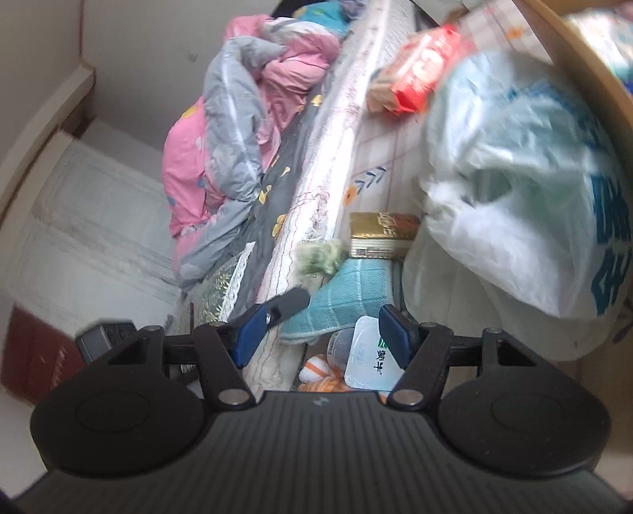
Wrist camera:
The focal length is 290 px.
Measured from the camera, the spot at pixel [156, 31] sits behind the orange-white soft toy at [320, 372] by 145.6 cm.
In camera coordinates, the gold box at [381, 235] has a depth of 26.3 cm.
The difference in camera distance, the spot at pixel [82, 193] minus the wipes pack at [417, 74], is 174.4 cm.
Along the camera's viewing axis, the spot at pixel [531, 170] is 11.7 cm out.
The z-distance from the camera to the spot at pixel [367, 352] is 23.1 cm.
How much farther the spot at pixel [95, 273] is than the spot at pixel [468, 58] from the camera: 188.7 cm.
